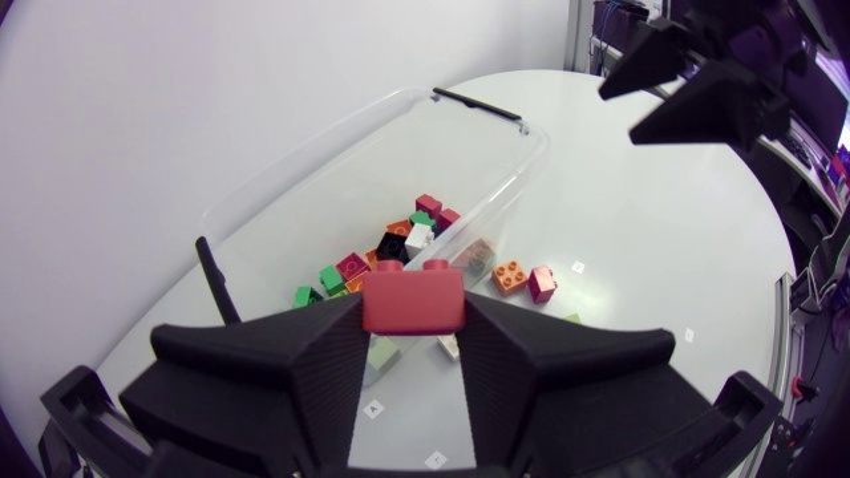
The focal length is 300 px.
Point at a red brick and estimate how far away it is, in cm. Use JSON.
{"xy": [413, 298], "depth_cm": 8.8}
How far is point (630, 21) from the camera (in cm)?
77.5
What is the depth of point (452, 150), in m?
0.337
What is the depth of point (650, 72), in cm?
15.7
